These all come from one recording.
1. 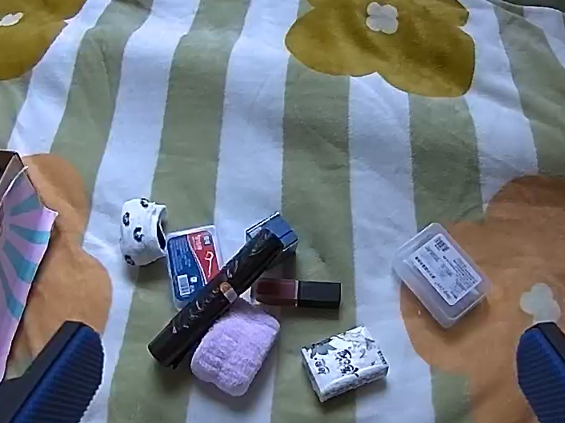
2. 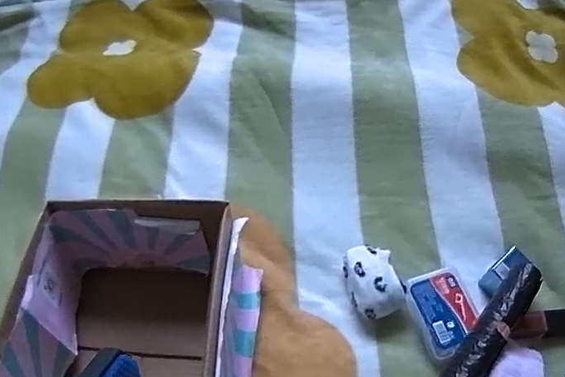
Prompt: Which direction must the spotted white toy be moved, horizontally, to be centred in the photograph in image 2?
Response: Left.

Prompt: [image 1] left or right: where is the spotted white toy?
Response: Left.

